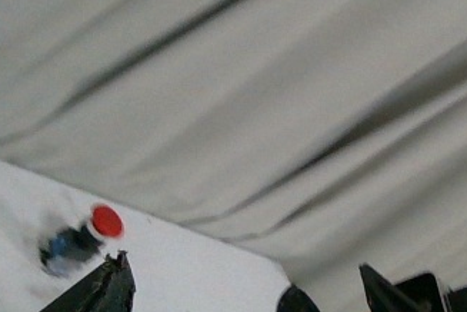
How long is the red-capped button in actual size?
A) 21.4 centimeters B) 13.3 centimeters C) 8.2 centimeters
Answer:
C) 8.2 centimeters
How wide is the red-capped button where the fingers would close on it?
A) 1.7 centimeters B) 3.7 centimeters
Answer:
B) 3.7 centimeters
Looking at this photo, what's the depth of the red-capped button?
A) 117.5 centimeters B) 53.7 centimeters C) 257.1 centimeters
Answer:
B) 53.7 centimeters
